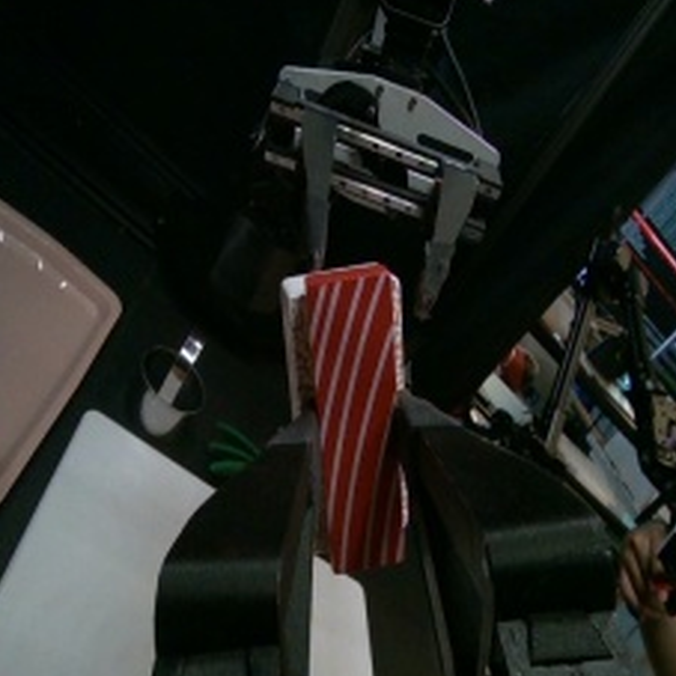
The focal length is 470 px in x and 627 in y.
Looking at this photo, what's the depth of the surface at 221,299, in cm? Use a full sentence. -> The scene depth at the surface at 221,299 is 54.5 cm.
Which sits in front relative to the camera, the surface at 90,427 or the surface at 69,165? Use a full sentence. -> Of the surface at 69,165 and the surface at 90,427, the one nearer the lens is the surface at 90,427.
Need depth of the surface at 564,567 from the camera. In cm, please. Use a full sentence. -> From the viewpoint of this photo, the surface at 564,567 is 7.0 cm away.
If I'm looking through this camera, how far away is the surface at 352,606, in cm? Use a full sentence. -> Looking through the camera, the surface at 352,606 is about 42.5 cm away.
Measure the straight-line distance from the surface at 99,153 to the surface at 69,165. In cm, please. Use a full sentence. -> distance from the surface at 99,153 to the surface at 69,165 is roughly 6.1 cm
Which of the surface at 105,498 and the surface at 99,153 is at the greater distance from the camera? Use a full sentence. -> Of the surface at 105,498 and the surface at 99,153, the more distant from the viewpoint is the surface at 99,153.
